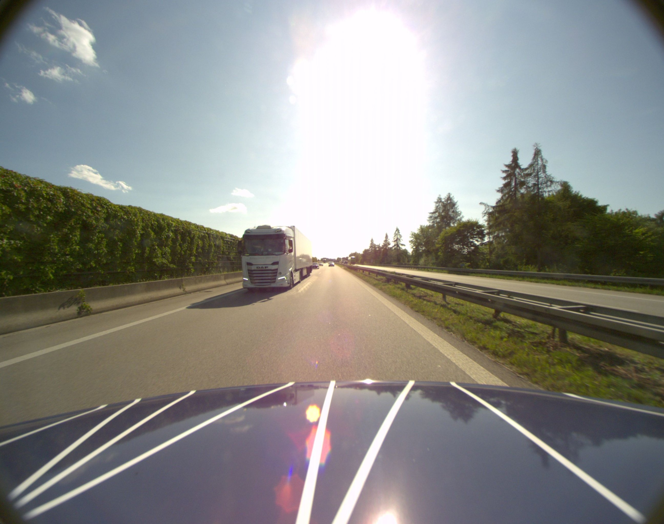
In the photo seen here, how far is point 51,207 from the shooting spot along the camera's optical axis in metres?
8.03

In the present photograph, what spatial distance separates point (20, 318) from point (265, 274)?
7.72m

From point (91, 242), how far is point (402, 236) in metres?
68.8

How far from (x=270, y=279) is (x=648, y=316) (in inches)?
583

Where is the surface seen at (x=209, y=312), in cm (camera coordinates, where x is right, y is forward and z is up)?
(-442, 834, -170)

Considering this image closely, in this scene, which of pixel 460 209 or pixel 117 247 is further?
pixel 460 209

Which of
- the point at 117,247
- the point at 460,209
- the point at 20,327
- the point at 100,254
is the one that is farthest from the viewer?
the point at 460,209

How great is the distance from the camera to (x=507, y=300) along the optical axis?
35.8 feet

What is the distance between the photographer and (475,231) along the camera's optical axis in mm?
31816

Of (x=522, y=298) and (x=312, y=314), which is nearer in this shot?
(x=312, y=314)

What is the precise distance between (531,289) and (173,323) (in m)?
21.2

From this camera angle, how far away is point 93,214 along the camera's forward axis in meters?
9.43

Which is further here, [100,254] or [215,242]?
[215,242]

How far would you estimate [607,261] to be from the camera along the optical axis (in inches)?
651

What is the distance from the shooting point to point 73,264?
345 inches

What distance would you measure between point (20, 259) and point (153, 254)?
17.2 ft

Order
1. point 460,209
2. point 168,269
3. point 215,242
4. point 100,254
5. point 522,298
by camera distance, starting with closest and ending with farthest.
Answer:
point 100,254 < point 522,298 < point 168,269 < point 215,242 < point 460,209

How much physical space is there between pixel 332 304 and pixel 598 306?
36.9 ft

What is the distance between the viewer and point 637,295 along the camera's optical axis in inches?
554

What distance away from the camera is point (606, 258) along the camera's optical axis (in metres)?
16.5

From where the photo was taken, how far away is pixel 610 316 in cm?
792

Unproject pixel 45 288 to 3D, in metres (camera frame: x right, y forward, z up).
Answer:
(-10.07, 8.14, -0.83)

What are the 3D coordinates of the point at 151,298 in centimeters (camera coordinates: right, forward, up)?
(-810, 1041, -152)
